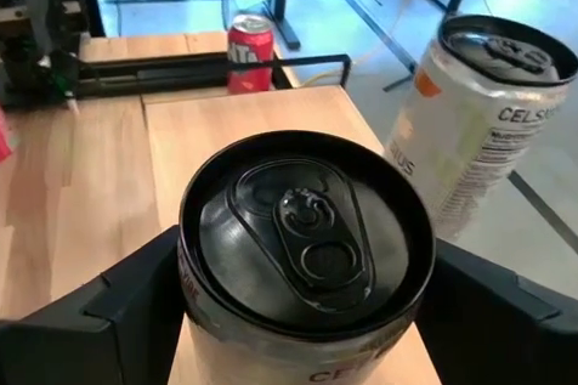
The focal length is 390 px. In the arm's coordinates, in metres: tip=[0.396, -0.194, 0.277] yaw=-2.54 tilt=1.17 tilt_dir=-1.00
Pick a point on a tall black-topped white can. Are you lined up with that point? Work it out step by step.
Tall black-topped white can: pixel (301, 258)
Going straight down, the gripper lands at: (304, 239)
Error right in the picture ≈ -0.006 m
Error up in the picture ≈ -0.020 m
Picture right, in the arm's axes = (cos(yaw), sin(yaw)) = (cos(-2.54), sin(-2.54)) = (-0.824, -0.566)
Picture up, in the arm's axes = (-sin(yaw), cos(yaw)) = (0.566, -0.824)
Move = error right × picture right + error up × picture up = -0.006 × (-0.824, -0.566) + (-0.020) × (0.566, -0.824) = (-0.006, 0.020) m
New position = tip + move = (0.396, -0.194) + (-0.006, 0.020) = (0.390, -0.174) m
Length of the move = √((-0.006)² + 0.020²) = 0.021 m
Lined up (within 0.02 m)? 0.021 ≥ 0.02, so no
